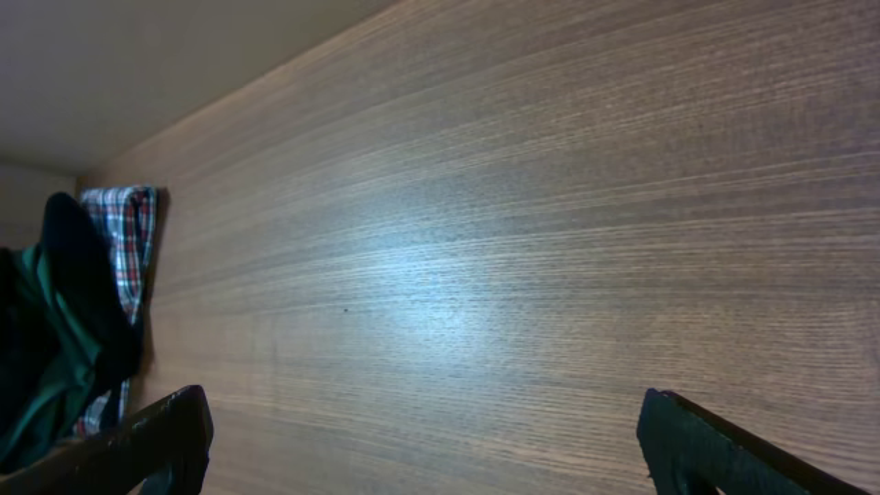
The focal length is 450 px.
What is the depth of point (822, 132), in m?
0.22
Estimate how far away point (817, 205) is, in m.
0.22
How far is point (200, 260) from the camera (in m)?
0.55
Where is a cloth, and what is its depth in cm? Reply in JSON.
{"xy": [65, 329], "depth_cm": 57.6}
